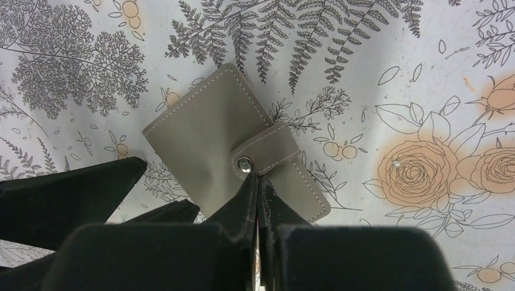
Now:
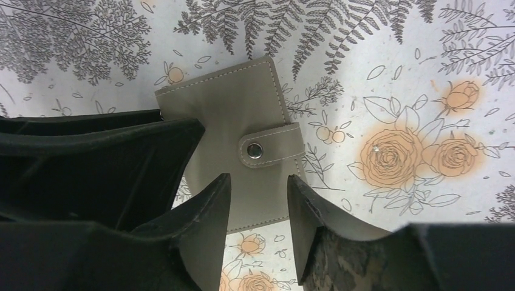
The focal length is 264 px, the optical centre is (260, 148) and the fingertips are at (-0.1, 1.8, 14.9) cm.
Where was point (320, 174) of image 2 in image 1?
[332, 194]
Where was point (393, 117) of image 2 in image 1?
[415, 126]
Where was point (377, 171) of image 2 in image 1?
[400, 189]
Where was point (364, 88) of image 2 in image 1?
[375, 95]
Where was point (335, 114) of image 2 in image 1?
[343, 128]
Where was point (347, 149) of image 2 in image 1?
[361, 165]
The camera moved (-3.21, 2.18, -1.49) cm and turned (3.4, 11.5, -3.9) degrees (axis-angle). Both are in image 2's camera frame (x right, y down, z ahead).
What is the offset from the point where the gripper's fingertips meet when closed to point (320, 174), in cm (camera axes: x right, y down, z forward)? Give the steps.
Match in image 1: (332, 194)
Lens distortion: small
Corrected for the turn = (332, 194) rotated by (-3.4, -11.5, 3.9) degrees = (274, 212)
Parallax in x = 274 - 320 = -46 px
Pixels from centre = 274 - 260 = 14 px
Depth = (focal length × move right - pixels from centre × move ahead) / parallax = (264 × (-3.21) - 14 × (-1.49)) / (-46) = (-847.44 - (-20.86)) / (-46) = -826.58 / (-46) = 18.0 cm
Right of the camera = (x - centre x) × depth / focal length = (320 - 260) × 18.0 / 264 = 4.1 cm
Down from the camera = (y - centre y) × depth / focal length = (174 - 148) × 18.0 / 264 = 1.8 cm
From the fingertips = (right, down, depth) - fingertips = (4.1, 1.8, 18.0) - (-0.1, 1.8, 14.9) = (4.2, 0.0, 3.1) cm
Would closing now pinch that exact spot? no
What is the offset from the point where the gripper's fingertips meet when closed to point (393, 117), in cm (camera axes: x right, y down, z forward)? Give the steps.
Match in image 1: (415, 126)
Lens distortion: small
Corrected for the turn = (415, 126) rotated by (-3.4, -11.5, 3.9) degrees = (351, 151)
Parallax in x = 351 - 393 = -42 px
Pixels from centre = 351 - 260 = 91 px
Depth = (focal length × move right - pixels from centre × move ahead) / parallax = (264 × (-3.21) - 91 × (-1.49)) / (-42) = (-847.44 - (-135.59)) / (-42) = -711.85 / (-42) = 16.9 cm
Right of the camera = (x - centre x) × depth / focal length = (393 - 260) × 16.9 / 264 = 8.5 cm
Down from the camera = (y - centre y) × depth / focal length = (117 - 148) × 16.9 / 264 = -2.0 cm
From the fingertips = (right, down, depth) - fingertips = (8.5, -2.0, 16.9) - (-0.1, 1.8, 14.9) = (8.6, -3.8, 2.0) cm
Would closing now pinch that exact spot? no
